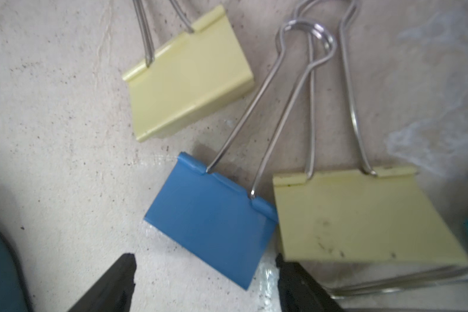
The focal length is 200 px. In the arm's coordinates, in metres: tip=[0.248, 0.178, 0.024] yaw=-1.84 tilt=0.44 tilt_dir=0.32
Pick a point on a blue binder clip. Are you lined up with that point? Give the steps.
Blue binder clip: at (204, 211)
Where the gripper would land: (213, 251)
Gap right in the image: about 0.000 m
Gap up in the image: about 0.027 m
Image right, in the arm's axes = (cos(yaw), sin(yaw)) = (cos(-1.84), sin(-1.84)) = (-0.266, -0.964)
Image up, in the arm's axes = (-sin(yaw), cos(yaw)) = (0.964, -0.266)
Move = gap right * image right + gap up * image up = 0.000 * (-0.266, -0.964) + 0.027 * (0.964, -0.266) = (0.026, -0.007) m
Goal = tip + move = (0.248, 0.178) + (0.026, -0.007) = (0.274, 0.171) m
Distance to move = sqrt(0.026^2 + (-0.007)^2) = 0.027 m
Lined up (within 0.02 m)? 0.027 >= 0.02, so no
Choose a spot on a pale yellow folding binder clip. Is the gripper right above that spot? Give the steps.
Pale yellow folding binder clip: at (198, 75)
Where the gripper would land: (213, 251)
Gap right in the image: about -0.001 m
Gap up in the image: about 0.081 m
Image right, in the arm's axes = (cos(yaw), sin(yaw)) = (cos(-1.84), sin(-1.84)) = (-0.266, -0.964)
Image up, in the arm's axes = (-sin(yaw), cos(yaw)) = (0.964, -0.266)
Move = gap right * image right + gap up * image up = -0.001 * (-0.266, -0.964) + 0.081 * (0.964, -0.266) = (0.078, -0.021) m
Goal = tip + move = (0.248, 0.178) + (0.078, -0.021) = (0.326, 0.157) m
Distance to move = sqrt(0.078^2 + (-0.021)^2) = 0.081 m
Lined up (within 0.02 m)? 0.081 >= 0.02, so no
